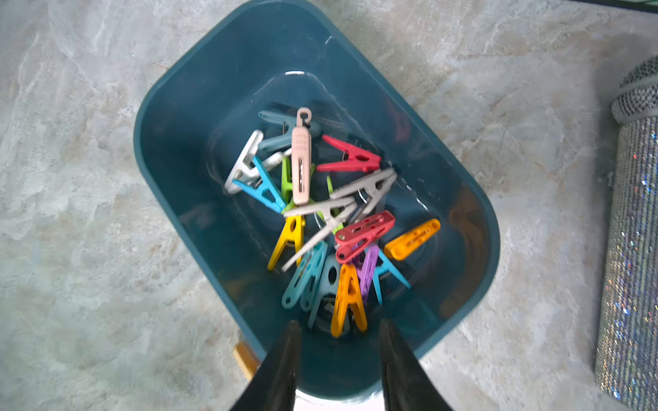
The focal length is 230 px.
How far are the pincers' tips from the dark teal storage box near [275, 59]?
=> Right now, the dark teal storage box near [275, 59] is 22 cm from the gripper tips.
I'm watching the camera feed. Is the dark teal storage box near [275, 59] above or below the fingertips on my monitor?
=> In the image, the dark teal storage box near [275, 59] is above the fingertips.
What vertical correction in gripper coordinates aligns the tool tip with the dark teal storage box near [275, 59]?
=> The up/down offset of the dark teal storage box near [275, 59] from the tool axis, in the gripper's own frame, is 10 cm up.
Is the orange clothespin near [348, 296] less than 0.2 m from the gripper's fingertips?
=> Yes.
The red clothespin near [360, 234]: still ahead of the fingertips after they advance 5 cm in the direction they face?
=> Yes.
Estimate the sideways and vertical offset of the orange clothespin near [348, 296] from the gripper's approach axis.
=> In the gripper's own frame, pointing the fingers straight at the orange clothespin near [348, 296] calls for a shift of 1 cm right and 5 cm down.
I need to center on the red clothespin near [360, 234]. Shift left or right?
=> Compared with the jaws, the red clothespin near [360, 234] is off to the right.
